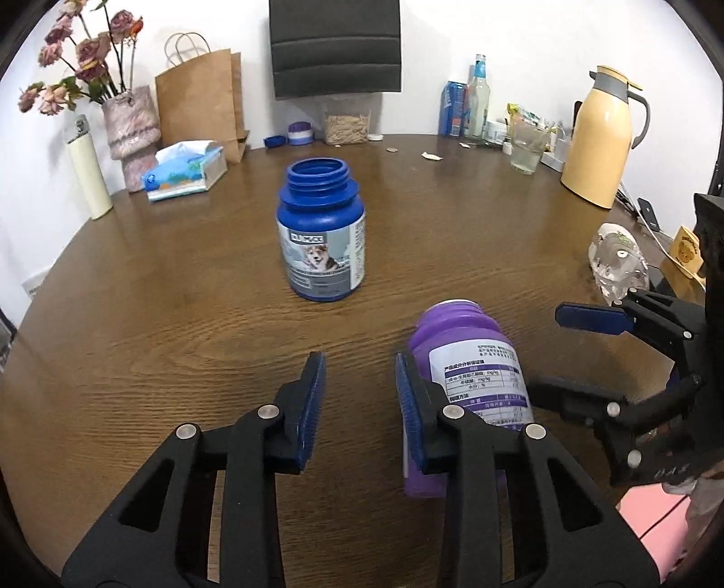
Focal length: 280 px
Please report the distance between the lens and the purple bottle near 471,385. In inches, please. Its depth is about 3.9 in.
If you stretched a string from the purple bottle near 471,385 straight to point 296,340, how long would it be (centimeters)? ~12.9 cm
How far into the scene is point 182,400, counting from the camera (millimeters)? Somewhere near 151 mm.
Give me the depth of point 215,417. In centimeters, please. I'd say 14.6 cm.
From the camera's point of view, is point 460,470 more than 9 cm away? nope
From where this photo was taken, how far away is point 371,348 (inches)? It's 7.4 in away.
